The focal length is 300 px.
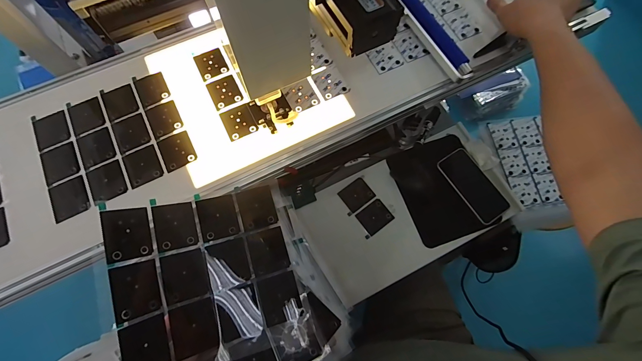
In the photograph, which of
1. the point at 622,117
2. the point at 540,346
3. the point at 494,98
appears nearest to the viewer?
the point at 622,117

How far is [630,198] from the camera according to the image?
0.32 m

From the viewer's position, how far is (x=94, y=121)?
1.770 feet

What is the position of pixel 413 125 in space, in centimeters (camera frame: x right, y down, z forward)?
(19.7, -11.8, 64.6)

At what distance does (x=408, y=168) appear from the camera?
25.43 inches

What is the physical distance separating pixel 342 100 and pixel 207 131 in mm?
246

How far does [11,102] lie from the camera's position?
1.849ft

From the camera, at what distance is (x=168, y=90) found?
0.56 m

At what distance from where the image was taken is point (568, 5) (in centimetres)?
50.9

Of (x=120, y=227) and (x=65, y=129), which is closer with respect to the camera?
(x=120, y=227)

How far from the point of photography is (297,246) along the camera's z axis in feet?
1.58

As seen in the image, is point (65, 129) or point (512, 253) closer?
point (65, 129)

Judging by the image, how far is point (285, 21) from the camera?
0.33 metres

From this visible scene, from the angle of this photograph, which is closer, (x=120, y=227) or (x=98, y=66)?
(x=120, y=227)

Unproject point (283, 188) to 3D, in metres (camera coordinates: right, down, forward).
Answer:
(-0.078, 0.017, 0.628)

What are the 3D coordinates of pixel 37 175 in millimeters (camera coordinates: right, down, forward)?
(-471, -8, 500)

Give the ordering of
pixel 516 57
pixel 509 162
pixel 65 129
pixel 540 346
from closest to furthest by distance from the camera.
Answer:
1. pixel 65 129
2. pixel 516 57
3. pixel 509 162
4. pixel 540 346

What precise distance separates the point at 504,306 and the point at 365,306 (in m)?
0.61

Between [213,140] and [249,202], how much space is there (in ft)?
0.44

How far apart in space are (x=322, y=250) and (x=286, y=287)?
0.413 ft

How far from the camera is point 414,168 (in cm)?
64.5

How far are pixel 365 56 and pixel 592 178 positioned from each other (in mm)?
404

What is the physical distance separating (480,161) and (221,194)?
0.55 m
